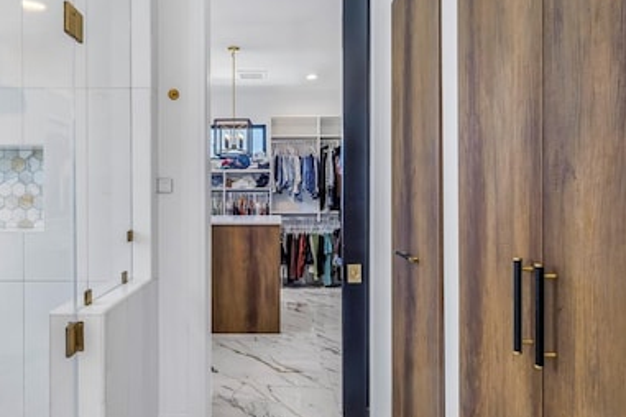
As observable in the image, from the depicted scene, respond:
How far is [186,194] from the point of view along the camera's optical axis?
2547 millimetres

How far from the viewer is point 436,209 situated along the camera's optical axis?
185 cm

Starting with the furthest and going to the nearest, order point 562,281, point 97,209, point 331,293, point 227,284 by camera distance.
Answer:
point 331,293 → point 227,284 → point 97,209 → point 562,281

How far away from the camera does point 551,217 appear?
3.63ft

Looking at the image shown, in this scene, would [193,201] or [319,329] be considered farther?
[319,329]

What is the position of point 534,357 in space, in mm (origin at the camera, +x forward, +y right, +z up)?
(1139, 431, -293)

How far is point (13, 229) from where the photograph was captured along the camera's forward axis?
146 cm

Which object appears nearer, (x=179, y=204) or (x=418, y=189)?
(x=418, y=189)

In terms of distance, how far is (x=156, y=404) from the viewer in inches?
97.8

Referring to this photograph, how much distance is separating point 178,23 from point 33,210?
1.35 m

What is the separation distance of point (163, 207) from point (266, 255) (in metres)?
2.50

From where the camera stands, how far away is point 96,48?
6.38 ft

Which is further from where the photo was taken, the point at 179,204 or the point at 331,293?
the point at 331,293

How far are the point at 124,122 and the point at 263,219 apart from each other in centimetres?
285

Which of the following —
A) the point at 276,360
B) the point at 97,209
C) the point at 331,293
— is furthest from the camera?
the point at 331,293

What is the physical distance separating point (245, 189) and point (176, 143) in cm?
562

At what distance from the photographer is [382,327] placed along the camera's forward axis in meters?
2.60

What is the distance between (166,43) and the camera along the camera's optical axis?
2547 millimetres

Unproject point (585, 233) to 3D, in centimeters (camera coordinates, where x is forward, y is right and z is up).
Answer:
(98, 45, -4)

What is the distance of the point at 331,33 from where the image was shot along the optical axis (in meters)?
5.37

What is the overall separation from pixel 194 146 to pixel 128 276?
0.66m

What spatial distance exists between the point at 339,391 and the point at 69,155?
2.45 metres

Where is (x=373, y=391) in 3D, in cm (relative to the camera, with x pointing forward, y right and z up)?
(262, 28, -85)
